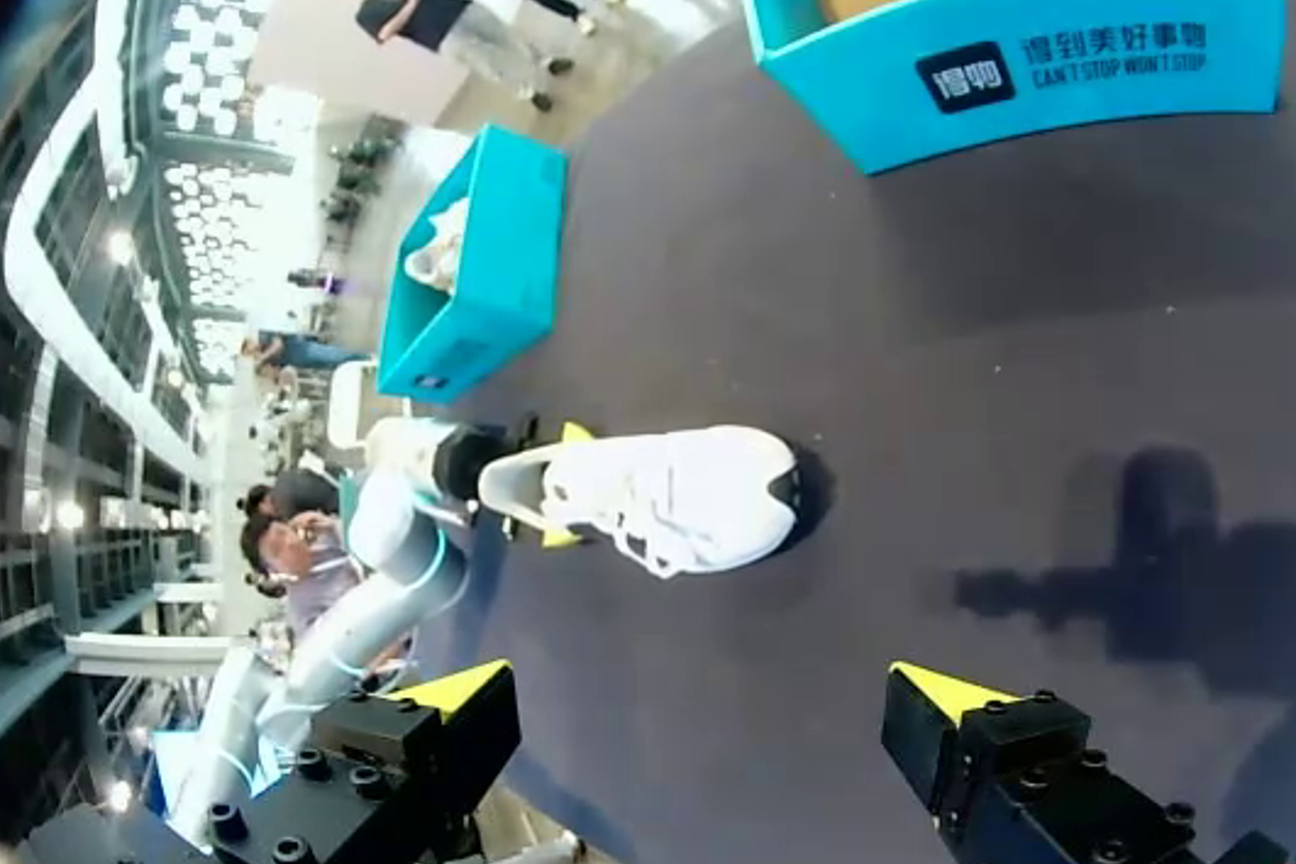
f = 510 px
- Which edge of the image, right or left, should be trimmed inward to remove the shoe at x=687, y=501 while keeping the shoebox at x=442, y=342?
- right
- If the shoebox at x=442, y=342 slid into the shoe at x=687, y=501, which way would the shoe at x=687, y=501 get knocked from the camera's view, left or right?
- right
